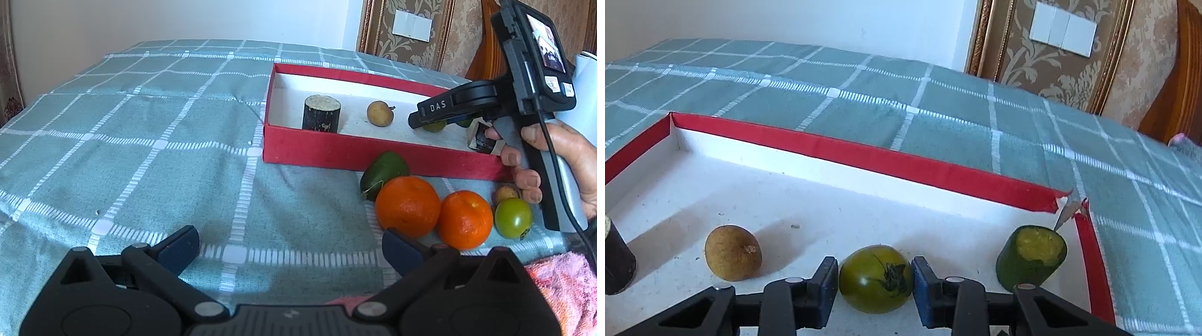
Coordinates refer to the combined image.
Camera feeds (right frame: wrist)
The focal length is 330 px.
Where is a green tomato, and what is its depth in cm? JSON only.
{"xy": [877, 279], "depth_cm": 12.5}
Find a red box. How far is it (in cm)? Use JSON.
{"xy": [922, 169], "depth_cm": 21.0}
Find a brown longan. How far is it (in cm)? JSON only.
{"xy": [733, 253], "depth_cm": 14.8}
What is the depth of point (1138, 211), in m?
0.248
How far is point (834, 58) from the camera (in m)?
0.454
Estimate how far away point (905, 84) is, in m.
0.399
